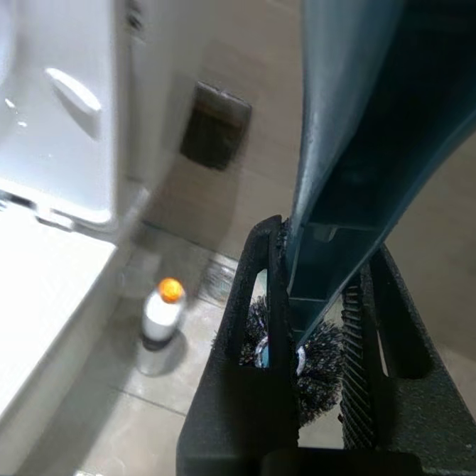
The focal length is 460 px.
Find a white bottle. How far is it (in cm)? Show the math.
Position in the image: (163, 306)
Opposite edges: (141, 321), (175, 331)
Size in pixels = √((175 − 141)² + (331 − 321)²) = 35 px
Real size ≈ 5.4 cm
Distance from the camera = focal length × real size / size in pixels = 460 × 5.4 / 35 = 71.0 cm
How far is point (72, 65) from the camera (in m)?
0.37
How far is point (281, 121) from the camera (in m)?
0.73
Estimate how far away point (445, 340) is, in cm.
102.6
